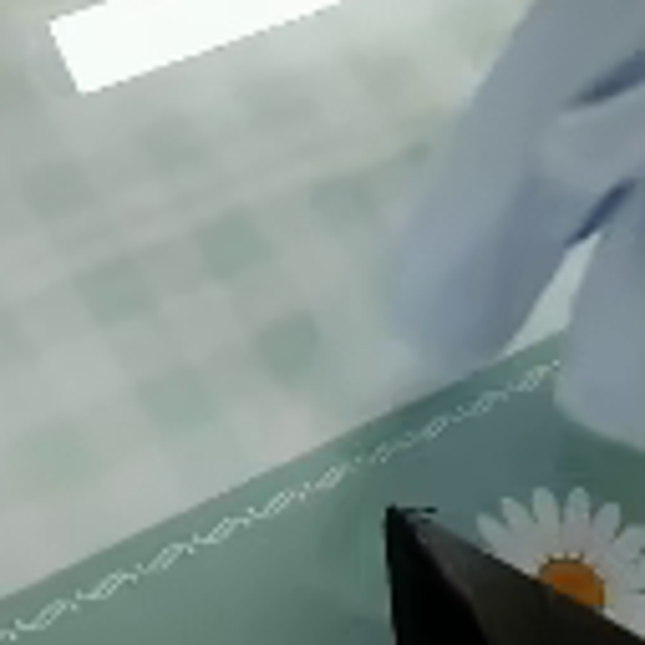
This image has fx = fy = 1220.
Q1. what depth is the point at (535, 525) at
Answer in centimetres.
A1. 68.7 cm.

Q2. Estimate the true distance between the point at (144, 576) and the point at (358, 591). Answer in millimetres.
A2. 113 mm.

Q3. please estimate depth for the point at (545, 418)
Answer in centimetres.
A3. 71.8 cm.

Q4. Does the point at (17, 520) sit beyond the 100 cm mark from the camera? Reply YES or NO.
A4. NO.

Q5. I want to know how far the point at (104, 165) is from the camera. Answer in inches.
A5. 28.9 in.

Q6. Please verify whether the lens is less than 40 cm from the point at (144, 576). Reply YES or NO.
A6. NO.

